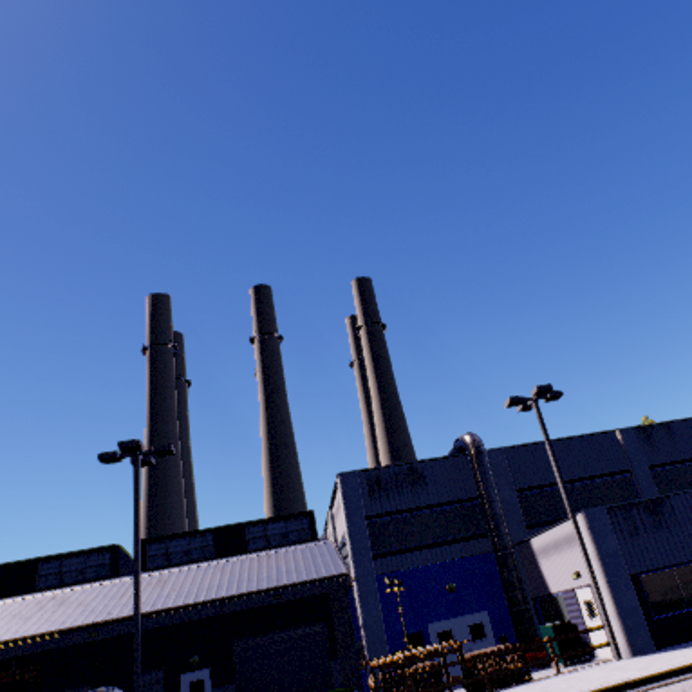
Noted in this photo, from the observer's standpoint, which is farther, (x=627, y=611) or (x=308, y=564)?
(x=308, y=564)

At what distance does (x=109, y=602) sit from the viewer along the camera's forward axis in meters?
29.6

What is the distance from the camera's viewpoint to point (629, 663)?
1759cm

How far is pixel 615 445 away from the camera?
31.3m

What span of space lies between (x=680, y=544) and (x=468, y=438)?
37.1 feet

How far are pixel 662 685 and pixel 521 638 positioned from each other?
12.0m

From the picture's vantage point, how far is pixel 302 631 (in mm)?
32864

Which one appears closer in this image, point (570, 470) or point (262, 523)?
point (570, 470)

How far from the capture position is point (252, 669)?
31.9 meters

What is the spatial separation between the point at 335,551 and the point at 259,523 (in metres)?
7.53

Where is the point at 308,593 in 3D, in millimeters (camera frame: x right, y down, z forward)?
(-1957, 14389, 33531)

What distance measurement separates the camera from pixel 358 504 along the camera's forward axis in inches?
1128

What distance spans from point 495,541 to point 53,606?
73.0ft

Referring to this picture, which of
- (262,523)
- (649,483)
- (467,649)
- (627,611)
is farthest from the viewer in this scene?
(262,523)

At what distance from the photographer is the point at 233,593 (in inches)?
1101

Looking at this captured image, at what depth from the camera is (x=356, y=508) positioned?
2855 cm

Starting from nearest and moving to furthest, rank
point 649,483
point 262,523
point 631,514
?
point 631,514 → point 649,483 → point 262,523

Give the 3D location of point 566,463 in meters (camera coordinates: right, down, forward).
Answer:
(12.21, 6.60, 30.59)

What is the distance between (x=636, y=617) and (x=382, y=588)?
455 inches

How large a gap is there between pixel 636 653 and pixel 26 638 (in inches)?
981

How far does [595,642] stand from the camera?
71.1 feet

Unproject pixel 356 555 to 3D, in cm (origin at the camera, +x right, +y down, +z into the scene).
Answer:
(69, 1010, 2751)

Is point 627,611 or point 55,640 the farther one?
point 55,640
